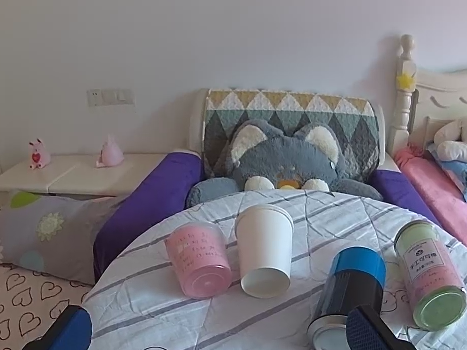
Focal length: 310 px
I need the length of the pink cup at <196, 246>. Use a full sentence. Taking its longest dimension, the pink cup at <196, 246> measures about 0.086 m.
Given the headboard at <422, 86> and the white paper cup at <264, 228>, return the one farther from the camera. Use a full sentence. Ranking the headboard at <422, 86> and the white paper cup at <264, 228> by depth, the farther comes out as the headboard.
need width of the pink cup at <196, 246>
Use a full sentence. A grasp on the pink cup at <196, 246> requires a jaw opening of about 0.059 m.
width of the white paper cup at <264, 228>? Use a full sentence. The real width of the white paper cup at <264, 228> is roughly 0.059 m.
